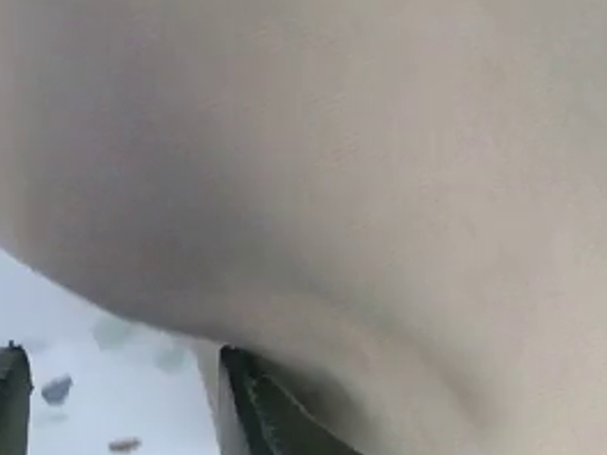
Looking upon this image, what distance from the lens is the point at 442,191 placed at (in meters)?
0.17

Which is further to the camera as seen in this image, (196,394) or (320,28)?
(196,394)

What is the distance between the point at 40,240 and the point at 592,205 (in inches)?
4.03

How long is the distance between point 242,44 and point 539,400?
0.319 feet

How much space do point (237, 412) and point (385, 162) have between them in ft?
0.18

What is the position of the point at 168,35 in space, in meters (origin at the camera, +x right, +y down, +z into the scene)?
(-0.022, -0.031, 0.143)

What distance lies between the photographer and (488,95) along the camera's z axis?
0.16m

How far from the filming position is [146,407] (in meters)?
0.22

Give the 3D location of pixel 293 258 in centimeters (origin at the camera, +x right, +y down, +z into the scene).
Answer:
(-0.2, 0.6, 16.5)

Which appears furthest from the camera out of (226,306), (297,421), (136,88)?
(226,306)

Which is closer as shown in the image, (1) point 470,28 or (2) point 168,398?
(1) point 470,28

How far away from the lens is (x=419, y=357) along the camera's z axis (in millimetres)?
178

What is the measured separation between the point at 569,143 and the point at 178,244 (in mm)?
72

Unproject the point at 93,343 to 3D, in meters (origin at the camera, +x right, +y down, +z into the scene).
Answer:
(-0.049, 0.027, 0.205)

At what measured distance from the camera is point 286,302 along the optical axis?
16.8 centimetres

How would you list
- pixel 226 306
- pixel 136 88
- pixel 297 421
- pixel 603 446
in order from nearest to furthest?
pixel 297 421 < pixel 136 88 < pixel 226 306 < pixel 603 446

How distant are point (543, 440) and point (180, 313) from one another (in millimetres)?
82

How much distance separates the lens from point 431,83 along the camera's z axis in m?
0.15

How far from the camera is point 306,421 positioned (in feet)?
0.36

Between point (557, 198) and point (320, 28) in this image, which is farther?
point (557, 198)

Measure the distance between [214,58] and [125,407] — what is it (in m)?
0.11

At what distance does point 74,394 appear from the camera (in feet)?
0.71

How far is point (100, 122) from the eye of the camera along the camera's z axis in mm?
148
